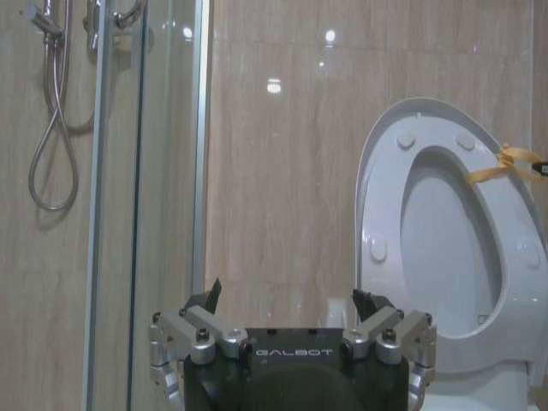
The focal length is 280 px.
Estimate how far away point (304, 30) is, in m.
0.927
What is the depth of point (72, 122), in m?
0.910
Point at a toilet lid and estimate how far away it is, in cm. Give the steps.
Position in the image: (449, 247)
Edges: (356, 236), (541, 236)
Size in pixels = 541 - 356 = 185 px
Real size ≈ 37.3 cm
Distance from the camera = focal length × real size / size in pixels = 280 × 37.3 / 185 = 56.5 cm
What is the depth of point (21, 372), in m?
0.832
